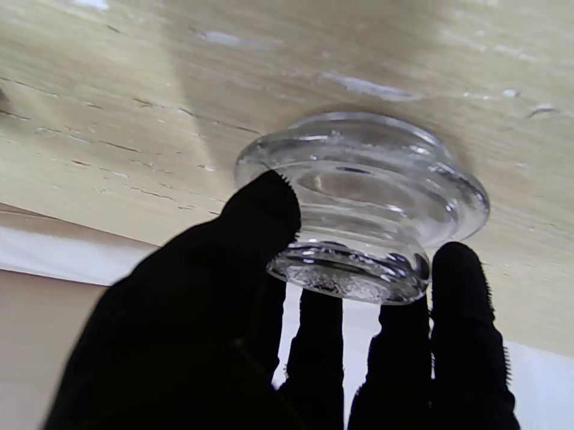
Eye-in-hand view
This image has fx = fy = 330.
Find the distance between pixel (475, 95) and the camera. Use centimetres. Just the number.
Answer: 9.0
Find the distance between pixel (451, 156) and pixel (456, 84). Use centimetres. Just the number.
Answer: 2.3
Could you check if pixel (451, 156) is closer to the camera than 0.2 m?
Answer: Yep
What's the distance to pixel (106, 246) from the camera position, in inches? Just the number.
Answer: 17.5
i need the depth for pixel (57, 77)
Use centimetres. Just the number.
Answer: 13.5
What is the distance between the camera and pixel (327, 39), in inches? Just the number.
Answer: 3.4
